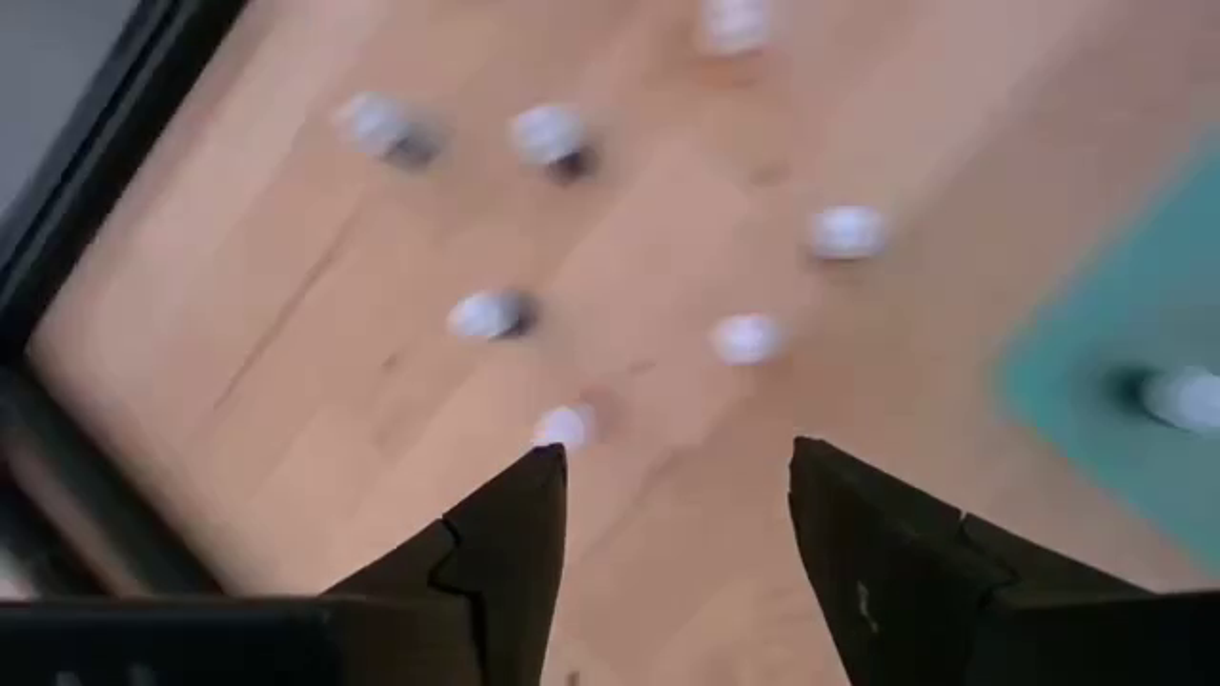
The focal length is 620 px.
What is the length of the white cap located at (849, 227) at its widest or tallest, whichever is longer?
It's 28 mm long.
